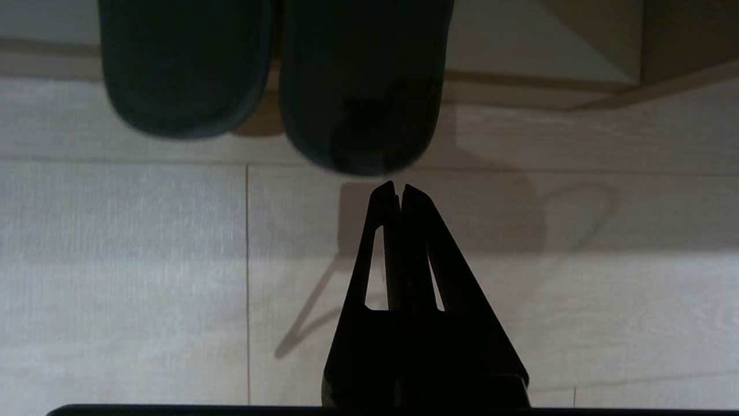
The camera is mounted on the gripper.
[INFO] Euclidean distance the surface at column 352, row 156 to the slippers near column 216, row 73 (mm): 71
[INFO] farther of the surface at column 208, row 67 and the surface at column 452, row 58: surface at column 452, row 58
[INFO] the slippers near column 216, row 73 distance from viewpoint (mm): 163
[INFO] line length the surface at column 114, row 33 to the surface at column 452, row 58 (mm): 170
